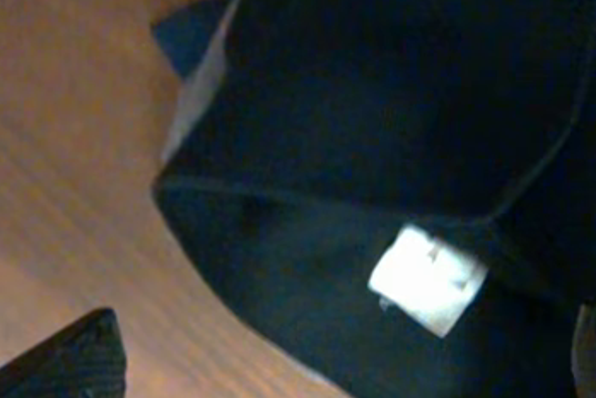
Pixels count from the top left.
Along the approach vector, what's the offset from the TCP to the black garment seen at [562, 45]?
4.7 inches
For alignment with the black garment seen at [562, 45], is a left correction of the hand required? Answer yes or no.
no
